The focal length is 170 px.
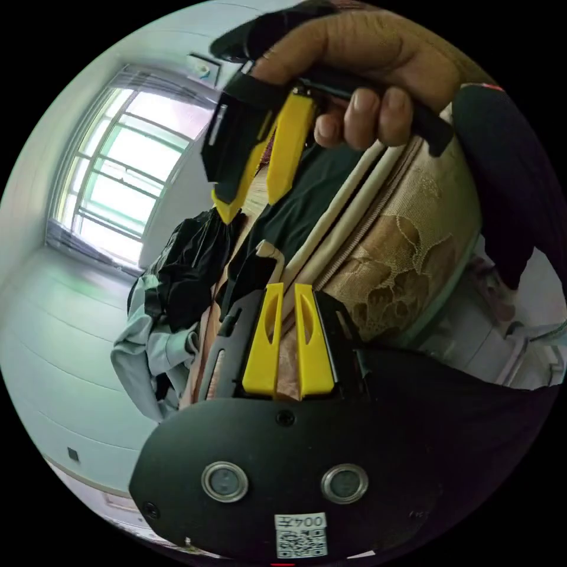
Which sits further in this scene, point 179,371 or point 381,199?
point 179,371

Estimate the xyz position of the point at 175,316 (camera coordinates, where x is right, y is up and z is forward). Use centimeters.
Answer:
(-38.9, -9.8, 51.0)

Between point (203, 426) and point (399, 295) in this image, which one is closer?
point (203, 426)

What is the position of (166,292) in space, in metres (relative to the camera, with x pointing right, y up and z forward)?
(-0.444, -0.012, 0.529)

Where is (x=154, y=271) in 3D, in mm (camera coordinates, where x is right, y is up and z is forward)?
(-681, 88, 708)

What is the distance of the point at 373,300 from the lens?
194mm

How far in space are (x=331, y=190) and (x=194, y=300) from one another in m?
0.534

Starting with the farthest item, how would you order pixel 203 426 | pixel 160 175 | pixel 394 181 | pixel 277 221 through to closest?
pixel 160 175 > pixel 277 221 > pixel 394 181 > pixel 203 426

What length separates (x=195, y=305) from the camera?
1.755 feet

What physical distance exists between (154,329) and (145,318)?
0.051 meters

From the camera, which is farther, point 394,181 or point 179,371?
point 179,371

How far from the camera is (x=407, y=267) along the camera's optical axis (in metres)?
0.175

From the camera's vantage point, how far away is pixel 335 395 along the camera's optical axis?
2.33 inches

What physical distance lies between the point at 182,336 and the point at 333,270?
0.470 metres

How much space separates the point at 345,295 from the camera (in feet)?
0.660

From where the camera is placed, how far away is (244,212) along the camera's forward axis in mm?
624

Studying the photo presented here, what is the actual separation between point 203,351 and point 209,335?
0.059 m

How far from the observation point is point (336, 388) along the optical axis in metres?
0.061

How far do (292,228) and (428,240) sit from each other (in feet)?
0.740

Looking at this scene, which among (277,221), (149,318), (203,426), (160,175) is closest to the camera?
(203,426)

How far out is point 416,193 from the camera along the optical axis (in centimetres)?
15.7

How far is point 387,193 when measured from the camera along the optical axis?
0.587ft

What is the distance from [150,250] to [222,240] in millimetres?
2331
